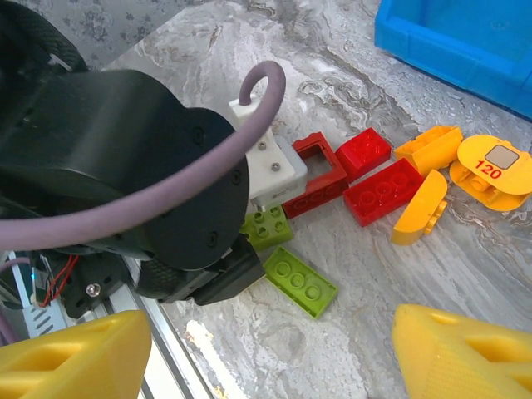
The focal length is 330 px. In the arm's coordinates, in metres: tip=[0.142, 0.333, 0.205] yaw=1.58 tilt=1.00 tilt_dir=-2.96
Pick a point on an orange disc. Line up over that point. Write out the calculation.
Orange disc: at (490, 166)
Where the gripper would land: (334, 364)
Offset right in the image: about 0.142 m
Offset up in the image: about 0.133 m
Image right, in the arm's axes = (cos(yaw), sin(yaw)) = (cos(1.58), sin(1.58)) = (-0.009, 1.000)
Image up, in the arm's axes = (-sin(yaw), cos(yaw)) = (-1.000, -0.009)
Move = offset right * image right + offset up * image up = 0.142 * (-0.009, 1.000) + 0.133 * (-1.000, -0.009) = (-0.134, 0.141) m
Goal = tip + move = (0.142, 0.333) + (-0.134, 0.141) = (0.008, 0.474) m
Length of the move = sqrt((-0.134)^2 + 0.141^2) = 0.195 m
Lined up before moving (within 0.02 m)? 0.195 >= 0.02, so no
